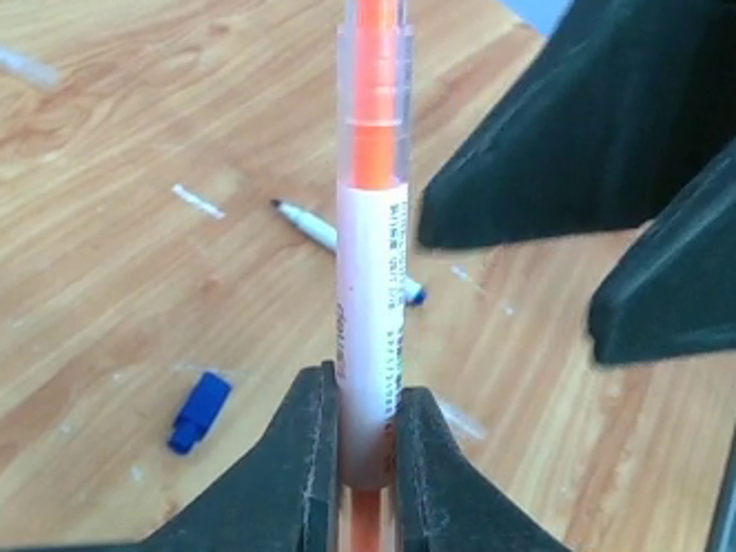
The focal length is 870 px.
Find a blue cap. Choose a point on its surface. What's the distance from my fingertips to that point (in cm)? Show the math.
Where the fingertips would meet: at (370, 397), depth ≈ 14.9 cm
Blue cap: at (200, 409), depth ≈ 32.4 cm
Ahead = object depth − fingertip depth = 32.4 − 14.9 = 17.5 cm
Right of the fingertips ≈ -6.4 cm
Down from the fingertips ≈ 2.6 cm
Total distance = √(ahead² + right² + down²) = √(17.5² + (-6.4)² + 2.6²) = 18.8 cm
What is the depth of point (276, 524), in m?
0.086
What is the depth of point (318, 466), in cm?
10.6
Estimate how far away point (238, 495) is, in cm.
9.4
